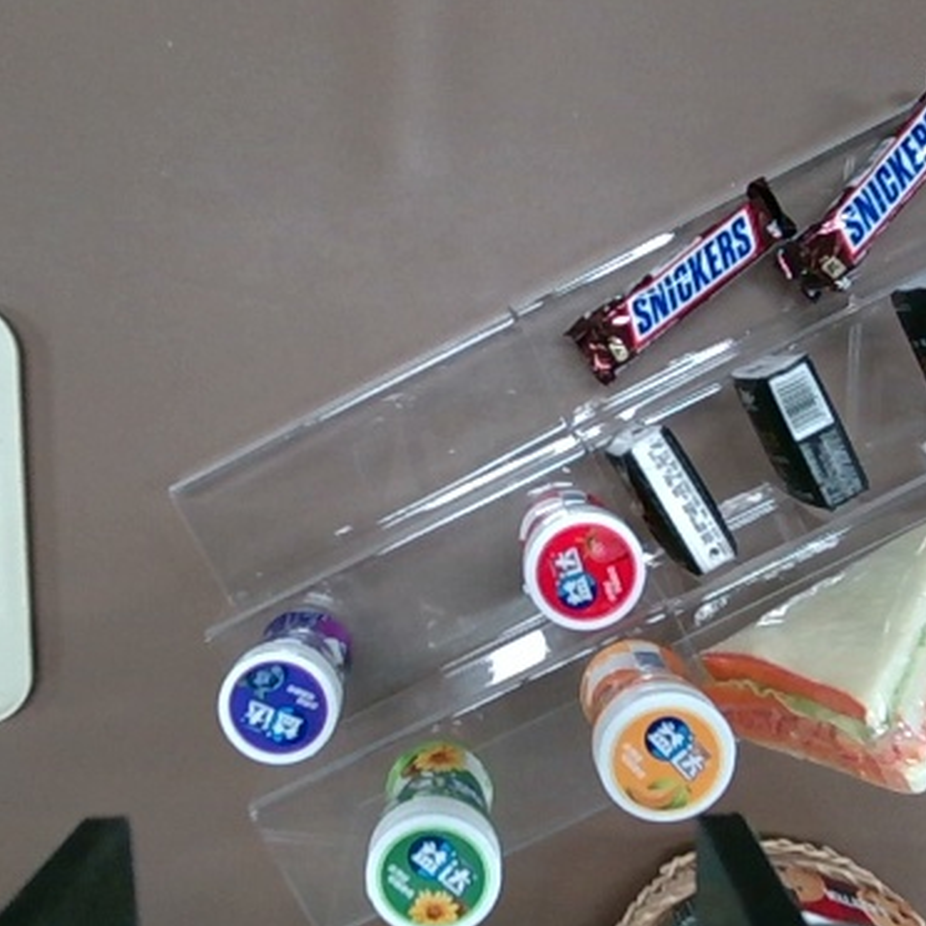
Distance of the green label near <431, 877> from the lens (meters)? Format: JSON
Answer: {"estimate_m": 0.386}
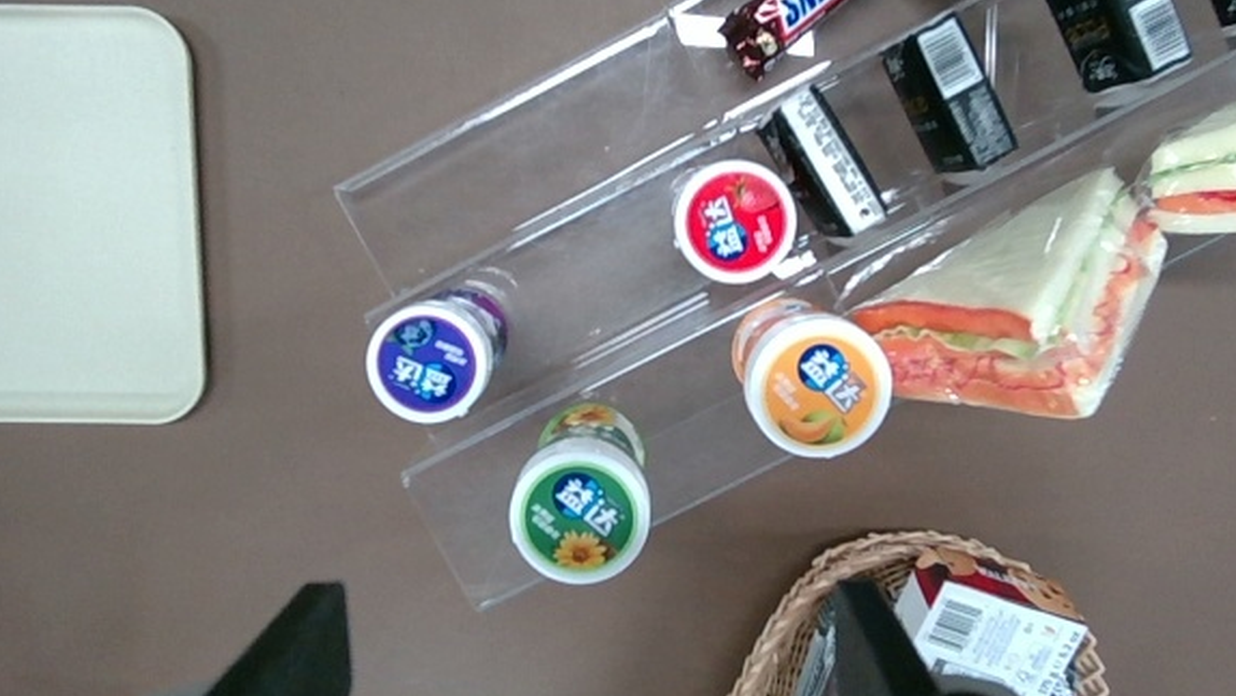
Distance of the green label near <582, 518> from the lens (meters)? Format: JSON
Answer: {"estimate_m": 0.322}
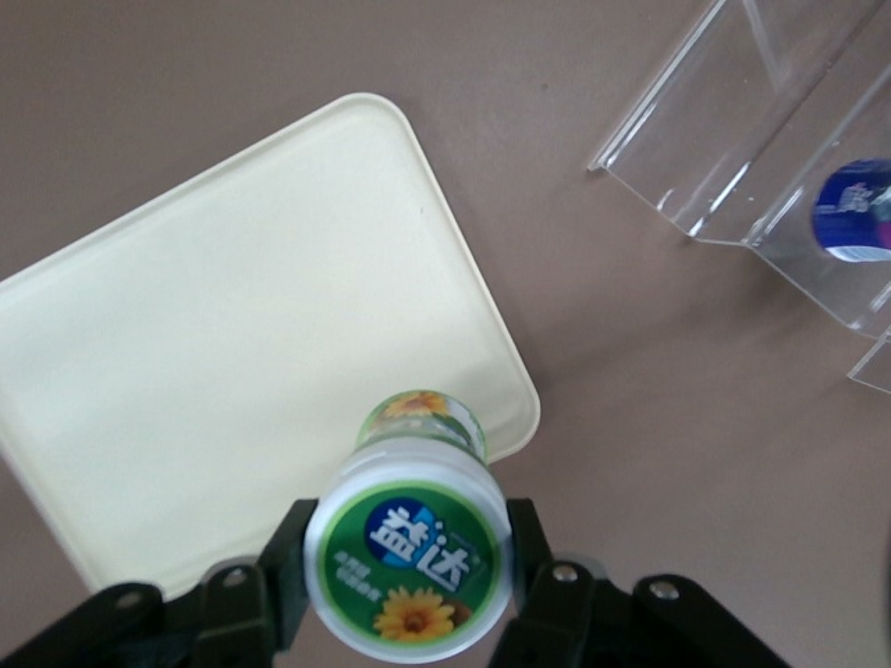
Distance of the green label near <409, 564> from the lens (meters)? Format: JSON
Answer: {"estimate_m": 0.135}
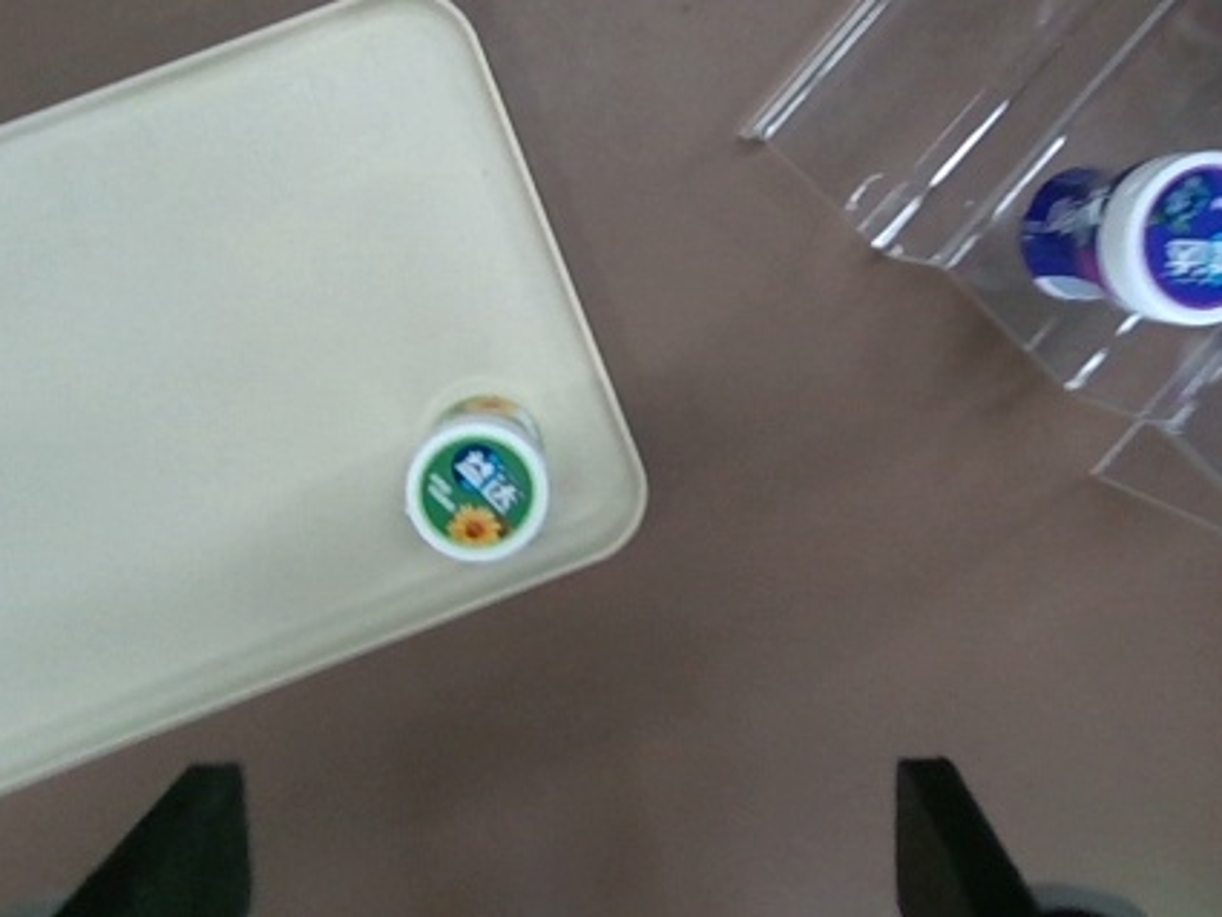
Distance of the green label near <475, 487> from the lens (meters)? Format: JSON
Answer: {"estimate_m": 0.421}
